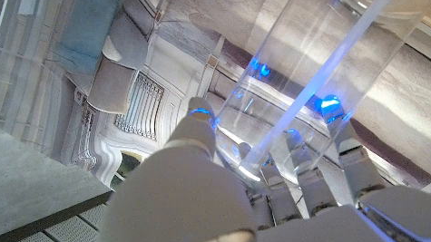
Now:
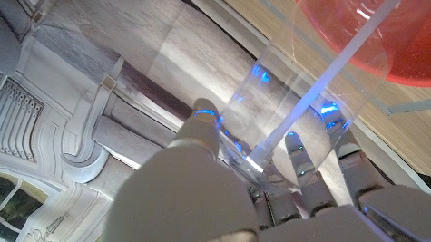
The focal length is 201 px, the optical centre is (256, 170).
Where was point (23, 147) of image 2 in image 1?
[149, 127]
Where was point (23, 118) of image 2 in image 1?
[150, 103]
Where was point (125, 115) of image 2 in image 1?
[226, 89]
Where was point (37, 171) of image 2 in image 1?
[156, 149]
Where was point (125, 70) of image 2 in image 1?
[226, 47]
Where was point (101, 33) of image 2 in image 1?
[205, 18]
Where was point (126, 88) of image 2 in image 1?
[226, 63]
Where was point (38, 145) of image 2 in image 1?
[160, 124]
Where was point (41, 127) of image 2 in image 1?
[162, 108]
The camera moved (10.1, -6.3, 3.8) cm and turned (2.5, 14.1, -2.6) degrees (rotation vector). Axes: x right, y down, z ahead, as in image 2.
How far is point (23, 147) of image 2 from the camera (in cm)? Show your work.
Same point in image 1: (149, 127)
Lens distortion: small
Without the rotation = (149, 127) rotated by (-2.5, -14.1, 2.6) degrees = (78, 122)
Shift in x = 78 - 23 = 55 px
Pixels from centre = 78 - 256 = -178 px
Depth = (focal length * move right - pixels from centre * move ahead) / shift = (201 * 10.1 - (-178) * 3.8) / 55 = (2030.1 - (-676.4)) / 55 = 2706.5 / 55 = 49.2 cm
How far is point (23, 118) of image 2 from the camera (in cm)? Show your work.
Same point in image 1: (150, 103)
Lens distortion: small, but non-square pixels can throw off triangulation
Depth by eye ≈ 46.1 cm
